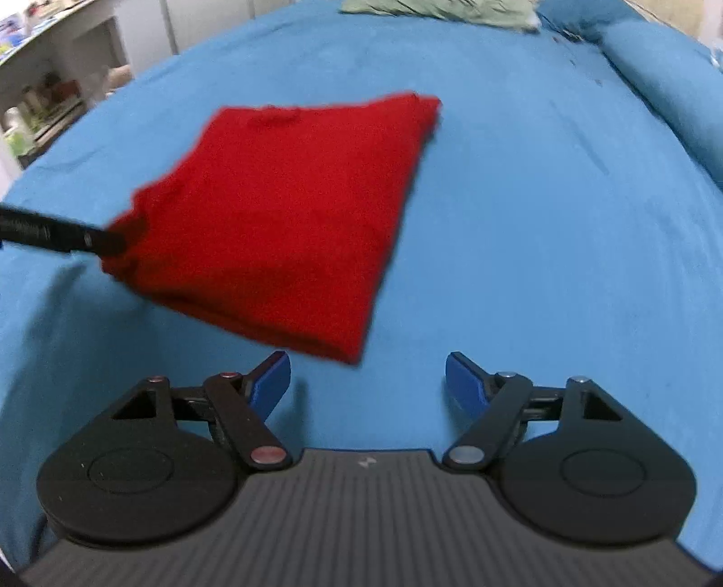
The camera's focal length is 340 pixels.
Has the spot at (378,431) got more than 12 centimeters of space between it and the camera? yes
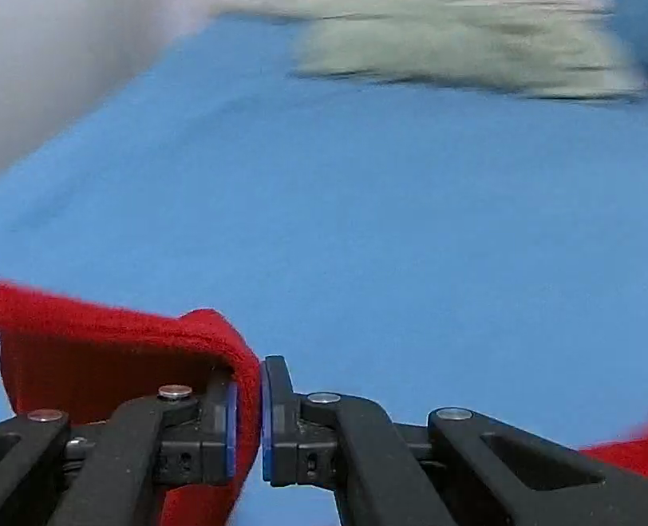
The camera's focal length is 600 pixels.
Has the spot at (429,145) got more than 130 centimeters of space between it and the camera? no
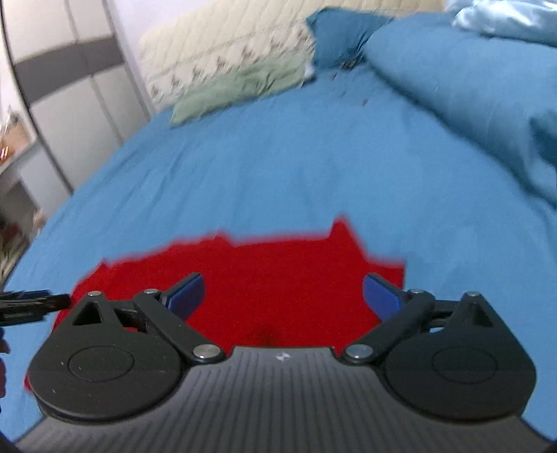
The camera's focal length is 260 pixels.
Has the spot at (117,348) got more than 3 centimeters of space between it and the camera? yes
